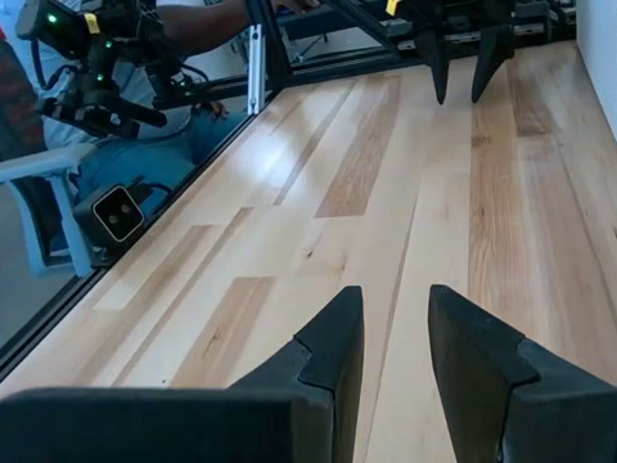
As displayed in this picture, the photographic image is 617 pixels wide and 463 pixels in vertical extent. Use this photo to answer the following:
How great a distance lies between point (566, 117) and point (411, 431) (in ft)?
1.147

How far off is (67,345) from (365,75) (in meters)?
0.565

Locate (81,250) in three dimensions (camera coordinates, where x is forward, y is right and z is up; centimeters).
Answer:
(40.7, -20.8, -1.7)

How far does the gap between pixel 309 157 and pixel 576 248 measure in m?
0.303

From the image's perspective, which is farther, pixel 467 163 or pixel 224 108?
pixel 224 108

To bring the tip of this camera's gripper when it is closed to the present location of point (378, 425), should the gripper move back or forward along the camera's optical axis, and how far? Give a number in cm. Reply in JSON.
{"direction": "forward", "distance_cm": 9.5}

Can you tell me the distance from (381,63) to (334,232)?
1.435 feet

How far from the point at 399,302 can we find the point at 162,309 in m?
0.183

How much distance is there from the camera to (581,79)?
44.5 centimetres

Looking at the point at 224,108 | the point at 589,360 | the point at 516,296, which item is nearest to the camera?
the point at 589,360

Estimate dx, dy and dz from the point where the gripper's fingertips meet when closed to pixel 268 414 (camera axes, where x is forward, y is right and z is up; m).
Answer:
(-0.072, -0.026, 0.004)

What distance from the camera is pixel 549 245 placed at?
0.261 m

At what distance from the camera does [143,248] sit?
41.8 centimetres

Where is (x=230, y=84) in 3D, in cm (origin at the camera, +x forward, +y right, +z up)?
(80.9, -14.5, 27.9)

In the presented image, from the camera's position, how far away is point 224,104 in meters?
0.798

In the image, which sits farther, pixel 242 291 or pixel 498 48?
pixel 498 48

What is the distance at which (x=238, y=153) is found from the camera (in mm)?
554

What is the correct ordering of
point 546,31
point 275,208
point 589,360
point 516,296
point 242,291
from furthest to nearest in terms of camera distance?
point 546,31, point 275,208, point 242,291, point 516,296, point 589,360

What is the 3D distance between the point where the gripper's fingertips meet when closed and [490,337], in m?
0.038

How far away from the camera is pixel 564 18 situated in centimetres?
55.5

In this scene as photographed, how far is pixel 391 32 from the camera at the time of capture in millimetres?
508

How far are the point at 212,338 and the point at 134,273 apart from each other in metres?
0.138

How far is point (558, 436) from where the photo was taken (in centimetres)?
4.6

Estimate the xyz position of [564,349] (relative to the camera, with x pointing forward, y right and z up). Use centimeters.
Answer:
(20.1, 13.3, -6.1)

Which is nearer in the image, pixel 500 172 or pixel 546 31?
pixel 500 172

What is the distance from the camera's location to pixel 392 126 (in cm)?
48.6

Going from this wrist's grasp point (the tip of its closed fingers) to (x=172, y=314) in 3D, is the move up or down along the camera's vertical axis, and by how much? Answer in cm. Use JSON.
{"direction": "down", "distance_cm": 4.3}
